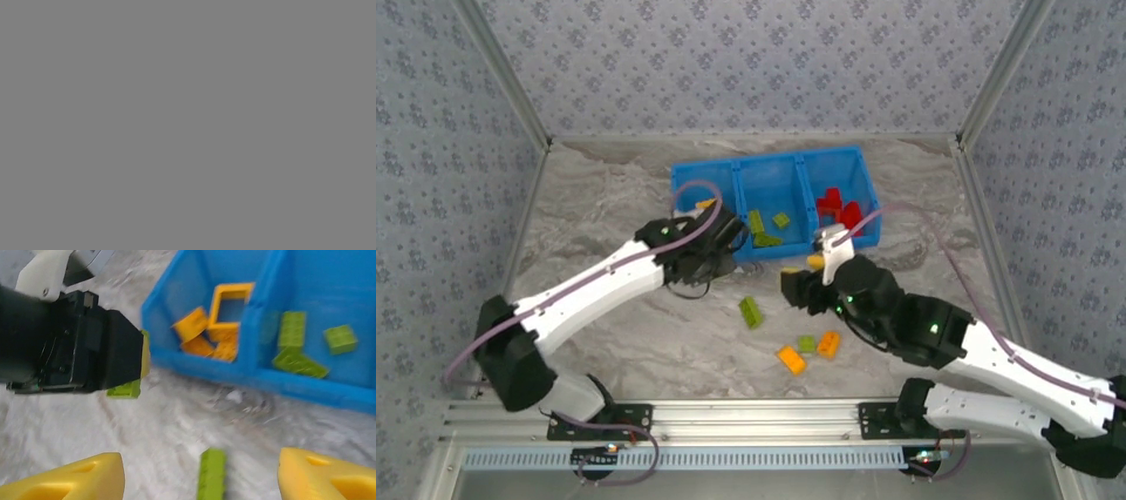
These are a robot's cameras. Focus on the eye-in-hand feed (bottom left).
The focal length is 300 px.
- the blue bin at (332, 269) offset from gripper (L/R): Right: 8.1 inches
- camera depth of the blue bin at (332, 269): 17.6 inches
